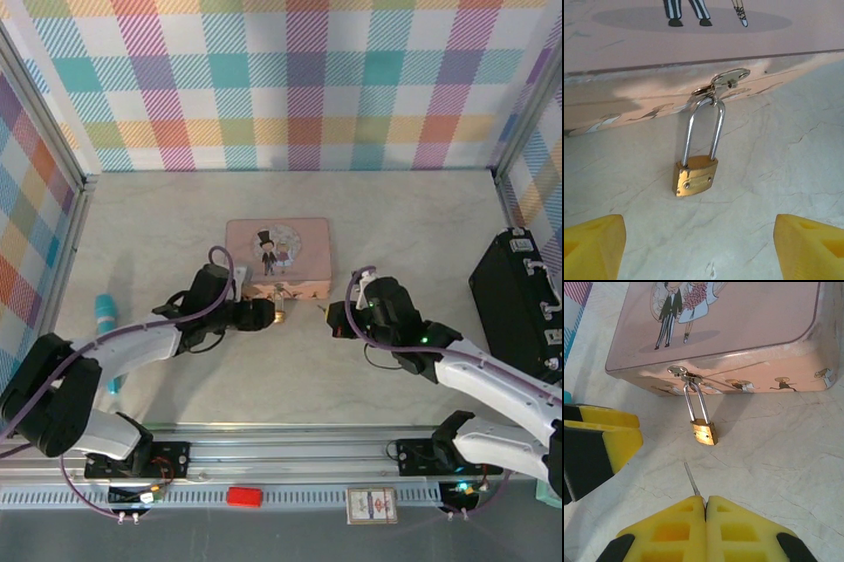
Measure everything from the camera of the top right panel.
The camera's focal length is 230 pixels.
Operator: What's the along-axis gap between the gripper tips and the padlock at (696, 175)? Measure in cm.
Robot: 6 centimetres
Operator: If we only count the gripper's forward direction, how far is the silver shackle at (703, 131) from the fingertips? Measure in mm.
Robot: 104 millimetres
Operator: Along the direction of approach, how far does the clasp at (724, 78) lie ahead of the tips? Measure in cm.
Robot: 5 centimetres
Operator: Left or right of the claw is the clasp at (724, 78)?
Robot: right
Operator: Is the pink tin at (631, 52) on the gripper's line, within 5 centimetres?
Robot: nope
